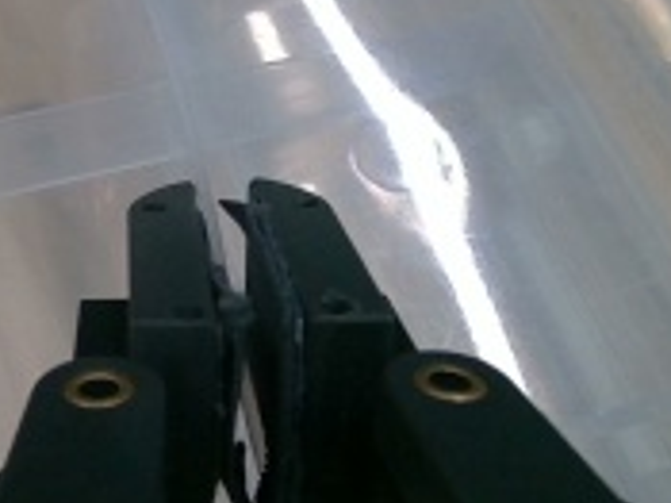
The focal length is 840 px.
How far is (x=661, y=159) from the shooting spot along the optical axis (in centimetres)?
37.2

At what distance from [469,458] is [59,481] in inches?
1.16

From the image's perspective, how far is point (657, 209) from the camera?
1.184ft

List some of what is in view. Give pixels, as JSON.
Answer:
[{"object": "lid", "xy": [527, 24]}]

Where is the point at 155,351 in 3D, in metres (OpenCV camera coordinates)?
(-0.017, 0.009, 0.076)

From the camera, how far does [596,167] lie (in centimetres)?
36.0

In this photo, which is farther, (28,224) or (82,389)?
(28,224)

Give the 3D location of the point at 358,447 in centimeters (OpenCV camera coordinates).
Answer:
(0.2, 1.8, 8.2)

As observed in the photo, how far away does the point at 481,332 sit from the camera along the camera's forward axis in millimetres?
321

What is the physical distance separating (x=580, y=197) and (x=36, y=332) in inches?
8.48

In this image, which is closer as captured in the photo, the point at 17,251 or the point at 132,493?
the point at 132,493

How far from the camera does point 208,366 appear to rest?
0.255ft

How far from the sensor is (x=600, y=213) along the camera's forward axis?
0.353 meters

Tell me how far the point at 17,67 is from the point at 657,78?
10.66 inches

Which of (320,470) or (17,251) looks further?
(17,251)

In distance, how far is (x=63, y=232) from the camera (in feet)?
0.985

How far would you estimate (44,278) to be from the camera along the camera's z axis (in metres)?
0.292

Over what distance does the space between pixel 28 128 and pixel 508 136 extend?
0.621 feet
